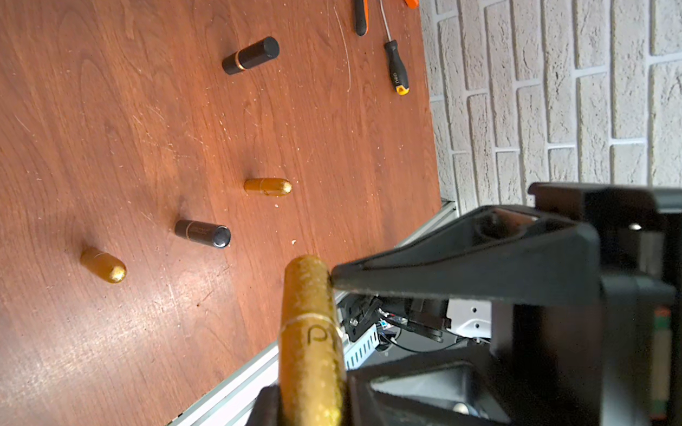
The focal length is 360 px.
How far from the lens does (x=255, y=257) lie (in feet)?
1.476

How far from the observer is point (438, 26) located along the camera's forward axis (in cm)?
73.9

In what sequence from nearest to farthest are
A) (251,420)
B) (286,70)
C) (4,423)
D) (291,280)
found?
(251,420)
(291,280)
(4,423)
(286,70)

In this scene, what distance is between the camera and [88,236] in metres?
0.313

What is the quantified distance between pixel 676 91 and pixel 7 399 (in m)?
0.861

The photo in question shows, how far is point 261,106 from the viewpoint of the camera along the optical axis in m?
0.440

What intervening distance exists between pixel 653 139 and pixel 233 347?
0.684m

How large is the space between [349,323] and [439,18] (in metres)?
0.582

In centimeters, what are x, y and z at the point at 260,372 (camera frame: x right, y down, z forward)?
(-10.3, 18.7, 46.6)

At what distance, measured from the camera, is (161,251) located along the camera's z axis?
1.189 ft

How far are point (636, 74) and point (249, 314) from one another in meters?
0.659

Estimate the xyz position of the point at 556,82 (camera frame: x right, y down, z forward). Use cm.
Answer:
(37.2, -21.4, 64.9)

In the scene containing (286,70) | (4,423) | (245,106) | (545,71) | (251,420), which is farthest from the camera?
(545,71)

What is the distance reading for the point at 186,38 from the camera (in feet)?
1.193

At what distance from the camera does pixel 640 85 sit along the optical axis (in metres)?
0.582

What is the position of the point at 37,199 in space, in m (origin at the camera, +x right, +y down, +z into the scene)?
(-0.250, -0.011, 0.283)

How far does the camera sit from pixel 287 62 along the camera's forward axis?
1.527ft

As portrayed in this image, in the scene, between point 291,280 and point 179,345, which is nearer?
point 291,280

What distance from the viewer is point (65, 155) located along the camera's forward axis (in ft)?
0.967

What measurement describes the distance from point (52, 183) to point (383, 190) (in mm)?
475

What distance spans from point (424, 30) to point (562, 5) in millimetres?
245

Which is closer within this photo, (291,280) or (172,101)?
(291,280)
